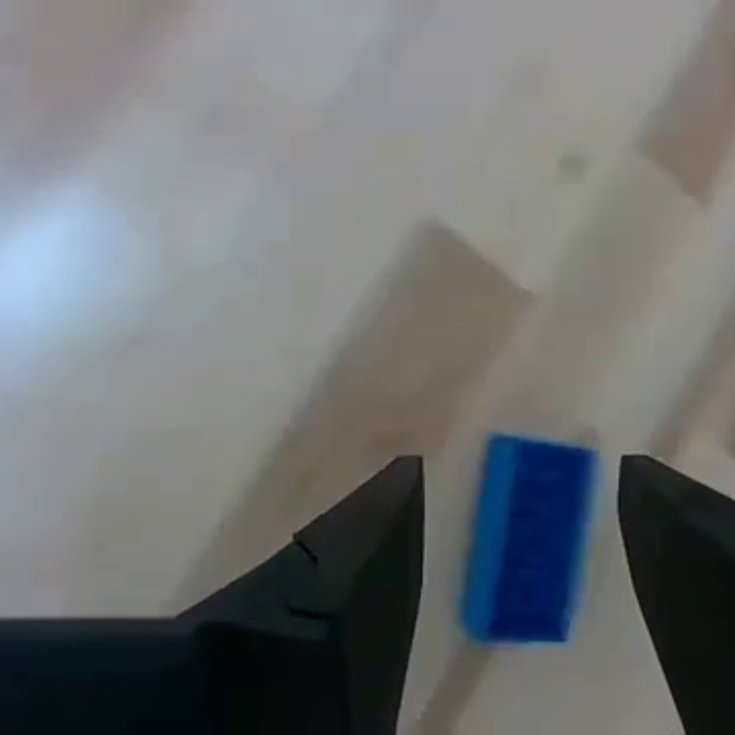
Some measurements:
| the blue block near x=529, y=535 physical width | 38 millimetres |
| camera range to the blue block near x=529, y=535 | 213 millimetres |
